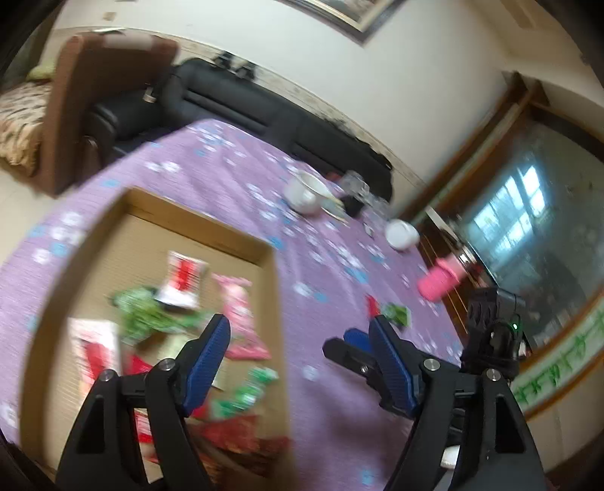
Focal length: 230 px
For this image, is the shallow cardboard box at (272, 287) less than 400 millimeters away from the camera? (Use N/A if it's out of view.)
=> Yes
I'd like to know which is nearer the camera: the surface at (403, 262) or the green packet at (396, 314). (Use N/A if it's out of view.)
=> green packet at (396, 314)
